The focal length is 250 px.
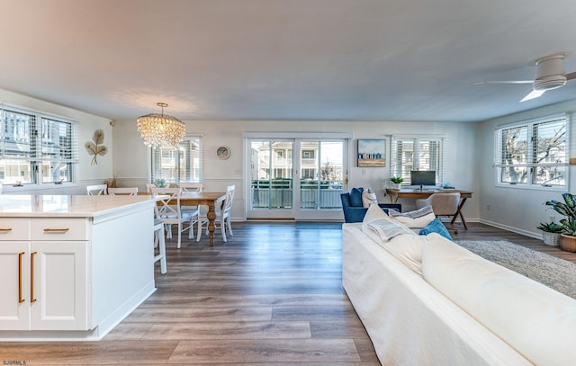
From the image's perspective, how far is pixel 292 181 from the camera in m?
5.70

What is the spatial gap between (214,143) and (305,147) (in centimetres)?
199

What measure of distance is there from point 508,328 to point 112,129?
6644mm

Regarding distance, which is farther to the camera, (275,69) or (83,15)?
(275,69)

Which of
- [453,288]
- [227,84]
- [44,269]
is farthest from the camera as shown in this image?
[227,84]

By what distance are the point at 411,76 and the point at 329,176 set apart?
3061 mm

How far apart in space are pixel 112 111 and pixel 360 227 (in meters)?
4.84

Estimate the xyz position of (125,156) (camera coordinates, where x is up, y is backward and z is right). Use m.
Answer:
(0.57, -5.51, -3.54)

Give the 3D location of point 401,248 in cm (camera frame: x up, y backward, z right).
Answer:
(-38, -145, 65)

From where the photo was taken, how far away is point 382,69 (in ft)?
8.69

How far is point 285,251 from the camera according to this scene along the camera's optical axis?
3510mm

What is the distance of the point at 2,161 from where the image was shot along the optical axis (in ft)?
11.3

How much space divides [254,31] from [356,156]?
407 centimetres

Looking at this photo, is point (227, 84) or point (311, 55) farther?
point (227, 84)

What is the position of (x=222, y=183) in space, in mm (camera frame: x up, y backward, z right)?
(0, -5559, -1433)

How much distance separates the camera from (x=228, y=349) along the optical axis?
5.25 ft

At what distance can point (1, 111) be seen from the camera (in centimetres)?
340

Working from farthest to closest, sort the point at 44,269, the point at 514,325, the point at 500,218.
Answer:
1. the point at 500,218
2. the point at 44,269
3. the point at 514,325

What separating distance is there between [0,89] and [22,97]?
0.28m

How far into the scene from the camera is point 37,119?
3900mm

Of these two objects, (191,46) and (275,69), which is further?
(275,69)

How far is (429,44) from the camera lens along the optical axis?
2131 mm

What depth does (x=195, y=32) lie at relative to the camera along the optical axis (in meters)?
1.96
